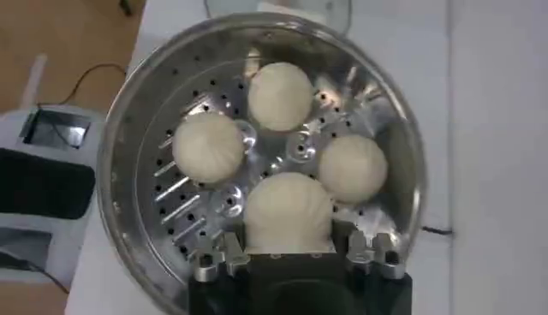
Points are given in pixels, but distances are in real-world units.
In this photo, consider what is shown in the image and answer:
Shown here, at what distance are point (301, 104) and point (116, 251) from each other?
8.64 inches

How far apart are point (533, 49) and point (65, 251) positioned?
119.3 centimetres

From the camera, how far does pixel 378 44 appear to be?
0.542m

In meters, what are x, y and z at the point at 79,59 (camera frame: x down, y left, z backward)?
(-0.453, 0.875, -1.225)

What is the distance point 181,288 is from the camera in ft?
0.866

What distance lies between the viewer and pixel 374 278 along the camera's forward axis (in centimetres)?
12.1

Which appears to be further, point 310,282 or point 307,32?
point 307,32

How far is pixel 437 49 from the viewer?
55.4 cm

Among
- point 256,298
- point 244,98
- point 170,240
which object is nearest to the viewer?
point 256,298

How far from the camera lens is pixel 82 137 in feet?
3.073

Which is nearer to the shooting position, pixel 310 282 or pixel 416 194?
pixel 310 282

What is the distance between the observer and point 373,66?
277 millimetres

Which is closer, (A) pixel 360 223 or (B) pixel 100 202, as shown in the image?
(B) pixel 100 202

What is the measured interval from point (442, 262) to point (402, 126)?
0.321 metres

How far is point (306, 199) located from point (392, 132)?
0.486 ft

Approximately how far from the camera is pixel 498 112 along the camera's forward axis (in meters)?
0.426

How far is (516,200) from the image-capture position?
0.380 meters

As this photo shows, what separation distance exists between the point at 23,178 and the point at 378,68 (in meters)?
0.919

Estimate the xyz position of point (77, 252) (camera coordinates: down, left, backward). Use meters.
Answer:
(0.282, 0.614, -0.852)

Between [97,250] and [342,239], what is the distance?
1.323 feet

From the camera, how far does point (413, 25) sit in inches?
22.05

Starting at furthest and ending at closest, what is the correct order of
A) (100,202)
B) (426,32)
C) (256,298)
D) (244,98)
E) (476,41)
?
1. (426,32)
2. (476,41)
3. (244,98)
4. (100,202)
5. (256,298)

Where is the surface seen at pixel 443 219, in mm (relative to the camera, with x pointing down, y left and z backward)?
(101, -291, -482)
